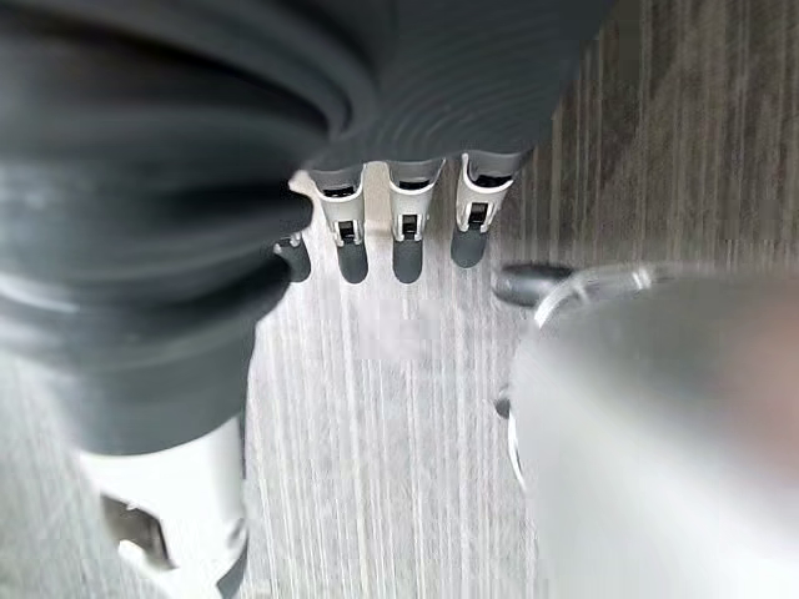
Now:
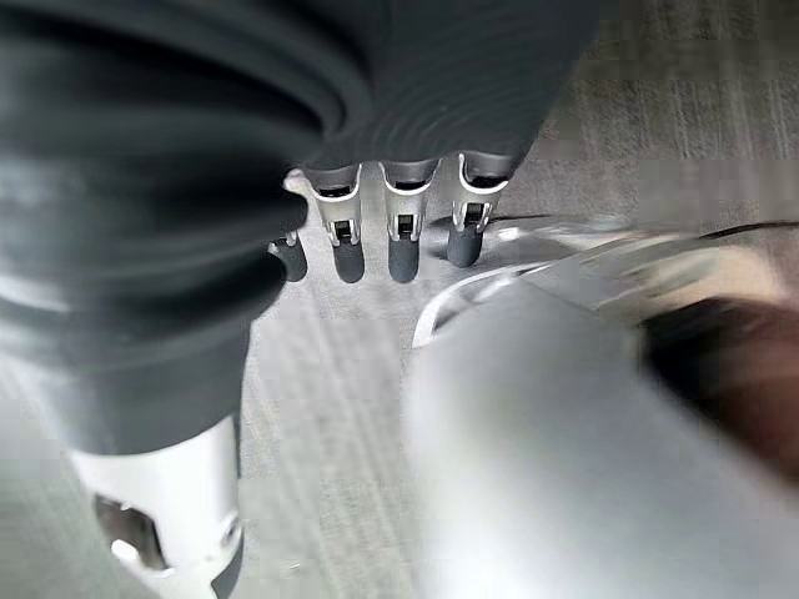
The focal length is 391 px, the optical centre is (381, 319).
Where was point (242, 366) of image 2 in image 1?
on the gripper
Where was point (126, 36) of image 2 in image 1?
on the gripper
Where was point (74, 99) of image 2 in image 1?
on the gripper
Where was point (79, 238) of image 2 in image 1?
on the gripper
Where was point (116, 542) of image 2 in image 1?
on the gripper
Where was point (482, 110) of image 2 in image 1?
on the gripper
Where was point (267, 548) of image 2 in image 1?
hidden
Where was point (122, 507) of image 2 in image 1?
on the gripper
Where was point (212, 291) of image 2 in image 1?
on the gripper
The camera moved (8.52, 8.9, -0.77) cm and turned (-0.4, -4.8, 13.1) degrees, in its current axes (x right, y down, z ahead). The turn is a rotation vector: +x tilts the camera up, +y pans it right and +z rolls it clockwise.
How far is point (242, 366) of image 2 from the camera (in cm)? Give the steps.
Match in image 1: it moves with the camera, so can't triangulate
Depth ~ 7.6 cm
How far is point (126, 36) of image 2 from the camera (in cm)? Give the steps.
Match in image 1: it moves with the camera, so can't triangulate
Depth ~ 4.0 cm
